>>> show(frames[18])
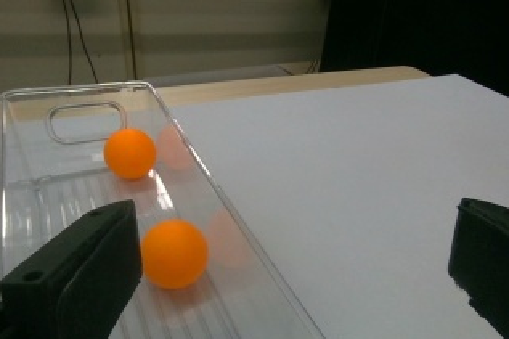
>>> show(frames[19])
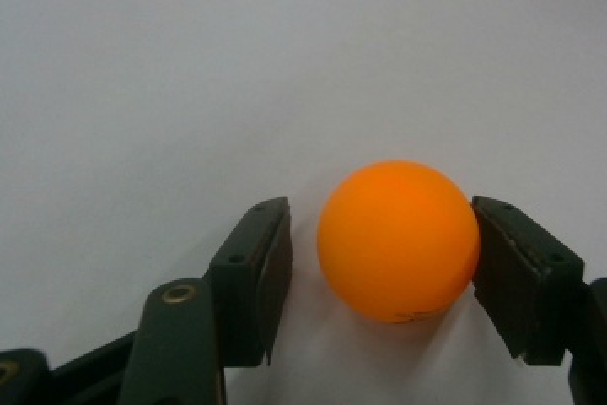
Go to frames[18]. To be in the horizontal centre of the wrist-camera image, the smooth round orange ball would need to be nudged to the right.
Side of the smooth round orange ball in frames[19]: right.
